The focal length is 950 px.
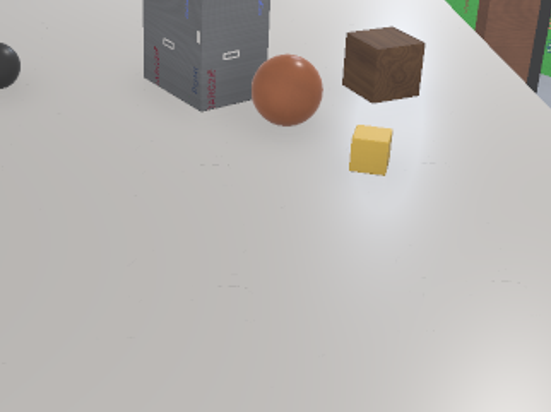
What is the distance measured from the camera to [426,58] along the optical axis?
91.4cm

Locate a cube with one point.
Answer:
(370,149)

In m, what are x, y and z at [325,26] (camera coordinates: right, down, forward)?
(0.053, -0.189, 0.992)

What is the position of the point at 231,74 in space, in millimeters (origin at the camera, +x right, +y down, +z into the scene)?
(-36, -109, 774)

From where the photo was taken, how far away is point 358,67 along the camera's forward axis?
813 millimetres

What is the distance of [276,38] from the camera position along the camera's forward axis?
949mm

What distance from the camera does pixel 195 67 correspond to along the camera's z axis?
0.76 m

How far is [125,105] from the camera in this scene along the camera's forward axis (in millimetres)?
777

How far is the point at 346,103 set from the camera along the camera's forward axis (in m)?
0.80

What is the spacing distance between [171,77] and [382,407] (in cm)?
41.6

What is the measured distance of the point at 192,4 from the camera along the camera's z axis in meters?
0.74

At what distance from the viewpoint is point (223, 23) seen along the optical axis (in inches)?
29.43
